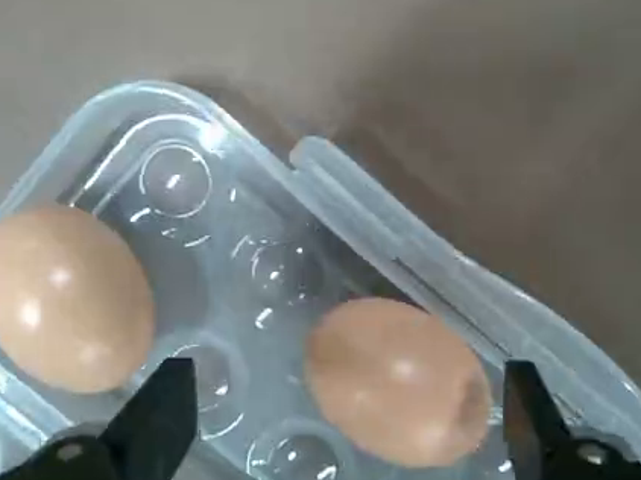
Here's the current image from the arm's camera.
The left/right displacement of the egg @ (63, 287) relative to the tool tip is 7.9 cm to the left.
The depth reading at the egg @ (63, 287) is 15.9 cm.
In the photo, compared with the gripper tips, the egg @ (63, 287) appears higher.
